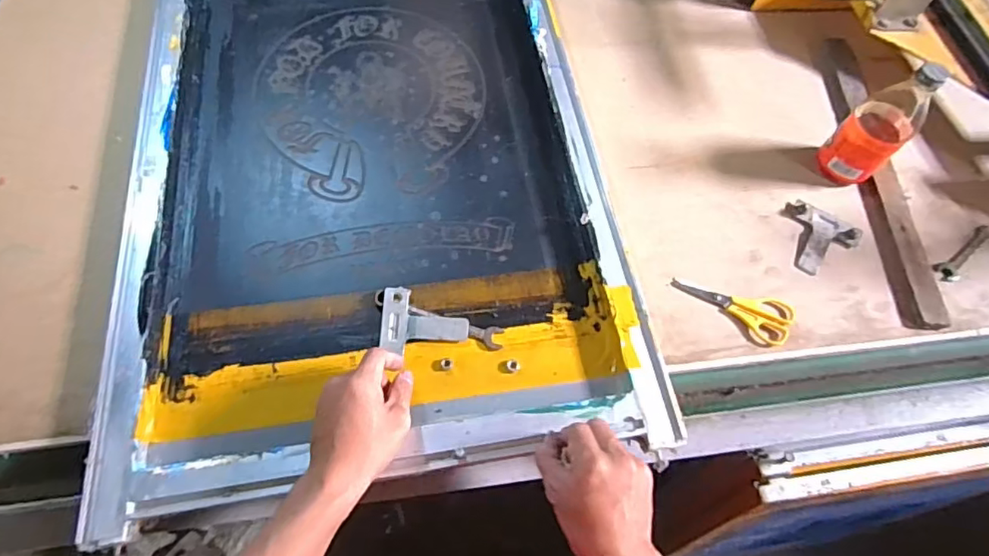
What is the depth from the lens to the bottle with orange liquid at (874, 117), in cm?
65.9
